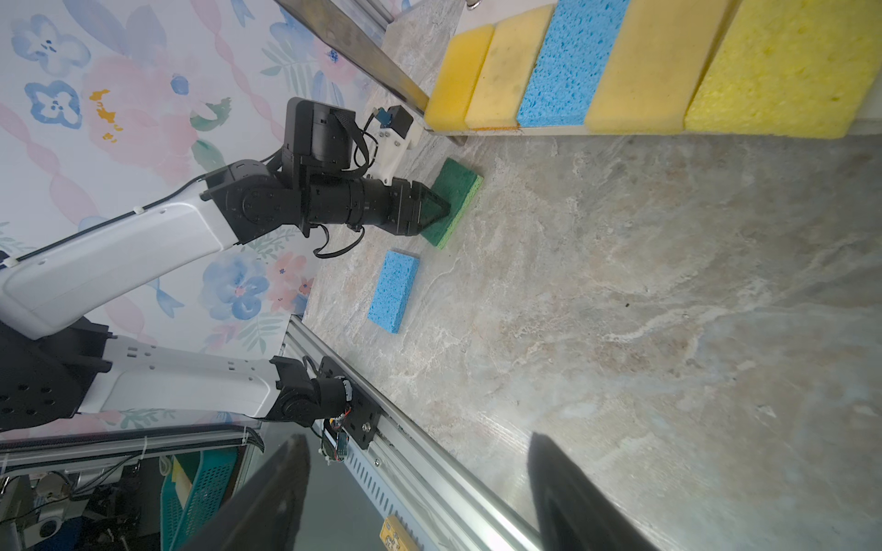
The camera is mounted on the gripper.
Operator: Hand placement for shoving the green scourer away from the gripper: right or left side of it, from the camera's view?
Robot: Left.
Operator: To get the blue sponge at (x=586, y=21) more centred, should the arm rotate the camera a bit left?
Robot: No.
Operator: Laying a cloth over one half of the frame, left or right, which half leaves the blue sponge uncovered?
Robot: Left.
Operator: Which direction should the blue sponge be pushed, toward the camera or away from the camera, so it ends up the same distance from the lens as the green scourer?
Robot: Away from the camera.
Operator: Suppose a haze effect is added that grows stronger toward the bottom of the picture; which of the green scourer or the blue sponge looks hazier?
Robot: The green scourer.
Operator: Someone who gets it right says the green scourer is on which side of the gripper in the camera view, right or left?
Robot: Right.
